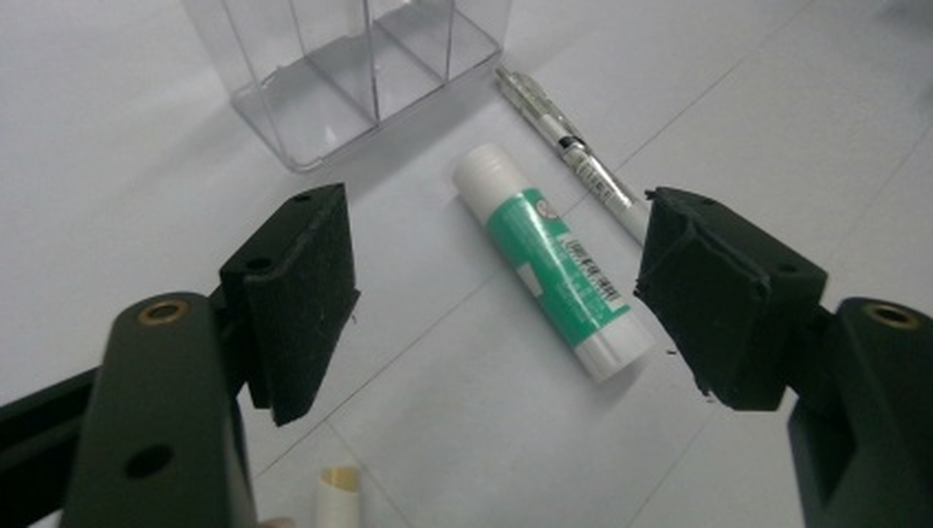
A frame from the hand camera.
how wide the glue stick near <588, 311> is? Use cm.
2.3 cm

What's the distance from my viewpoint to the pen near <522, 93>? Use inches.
Roughly 8.9 in from the viewpoint.

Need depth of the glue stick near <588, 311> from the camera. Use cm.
16.0 cm or so.

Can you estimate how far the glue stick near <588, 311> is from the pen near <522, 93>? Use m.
Roughly 0.118 m in a straight line.

